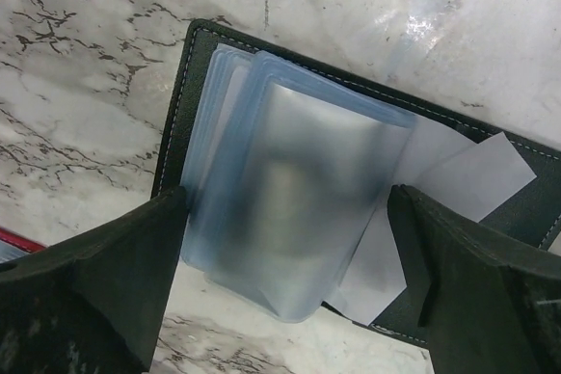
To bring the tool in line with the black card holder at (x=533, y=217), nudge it right.
